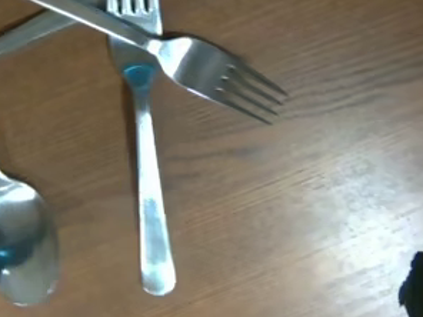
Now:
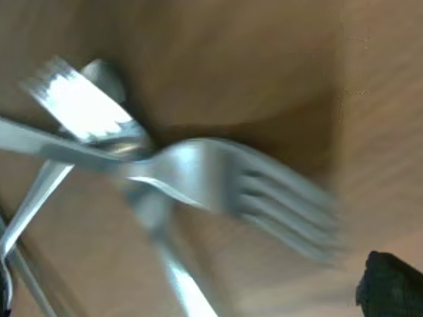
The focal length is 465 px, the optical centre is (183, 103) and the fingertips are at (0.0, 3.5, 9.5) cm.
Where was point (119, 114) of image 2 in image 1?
out of view
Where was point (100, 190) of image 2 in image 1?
[91, 50]
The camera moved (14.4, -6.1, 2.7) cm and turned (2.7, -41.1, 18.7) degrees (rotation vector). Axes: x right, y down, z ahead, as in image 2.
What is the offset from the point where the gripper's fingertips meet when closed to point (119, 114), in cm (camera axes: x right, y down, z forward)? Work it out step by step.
Same point in image 1: out of view, so can't triangulate
Depth ≈ 16.4 cm
Right of the camera = (x - centre x) · depth / focal length = (119 - 183) · 16.4 / 465 = -2.3 cm
Down from the camera = (y - centre y) · depth / focal length = (114 - 103) · 16.4 / 465 = 0.4 cm
Offset = (right, down, depth) - fingertips = (-2.3, 0.4, 16.4) - (0.0, 3.5, 9.5) = (-2.3, -3.1, 6.9) cm
Between the fingers? no
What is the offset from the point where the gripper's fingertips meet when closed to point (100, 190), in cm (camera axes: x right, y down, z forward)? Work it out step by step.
Same point in image 1: (91, 50)
Lens distortion: small
Without the rotation = (91, 50) rotated by (-2.7, 41.1, -18.7) degrees = (432, 43)
Disparity in x = 432 - 100 = 332 px
Pixels from centre = 432 - 183 = 249 px
Depth = (focal length · move right - pixels from centre · move ahead) / disparity = (465 · 14.4 - 249 · 2.7) / 332 = (6696 - 672.3) / 332 = 6023.7 / 332 = 18.1 cm
Right of the camera = (x - centre x) · depth / focal length = (100 - 183) · 18.1 / 465 = -3.2 cm
Down from the camera = (y - centre y) · depth / focal length = (190 - 103) · 18.1 / 465 = 3.4 cm
Offset = (right, down, depth) - fingertips = (-3.2, 3.4, 18.1) - (0.0, 3.5, 9.5) = (-3.2, -0.1, 8.6) cm
Between the fingers? no
